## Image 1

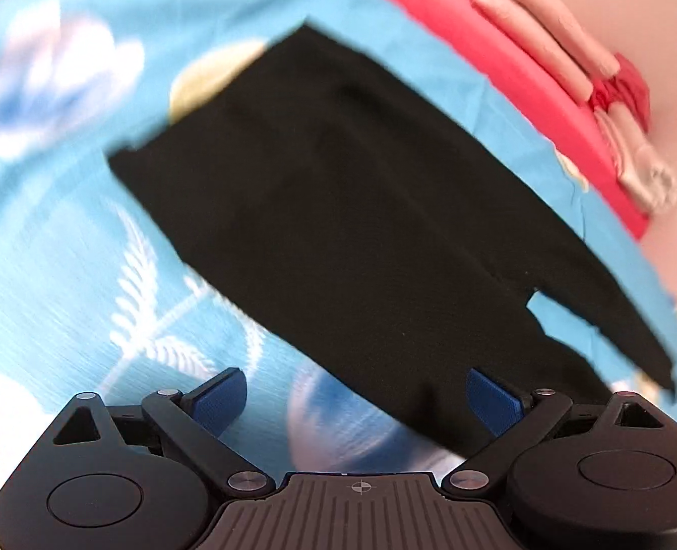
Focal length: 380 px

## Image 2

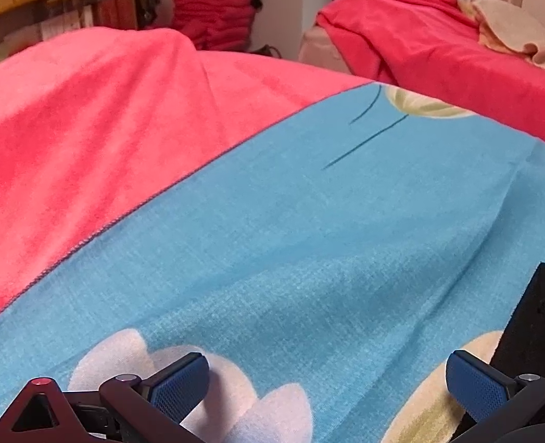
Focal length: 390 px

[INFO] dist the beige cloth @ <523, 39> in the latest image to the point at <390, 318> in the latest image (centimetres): 97.4
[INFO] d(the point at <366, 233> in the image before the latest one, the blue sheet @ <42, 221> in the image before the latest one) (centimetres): 17.4
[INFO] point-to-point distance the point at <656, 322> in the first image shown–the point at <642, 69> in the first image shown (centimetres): 134.3
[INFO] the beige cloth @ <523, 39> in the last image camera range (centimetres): 76.6
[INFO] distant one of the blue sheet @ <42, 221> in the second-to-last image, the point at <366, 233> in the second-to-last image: point at <366, 233> in the second-to-last image
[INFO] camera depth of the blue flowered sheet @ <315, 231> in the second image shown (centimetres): 23.5
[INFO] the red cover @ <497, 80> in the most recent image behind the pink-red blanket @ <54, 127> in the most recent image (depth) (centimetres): 32.4
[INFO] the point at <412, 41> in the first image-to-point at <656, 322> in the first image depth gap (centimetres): 11.2
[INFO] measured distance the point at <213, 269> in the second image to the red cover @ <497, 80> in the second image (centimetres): 73.1
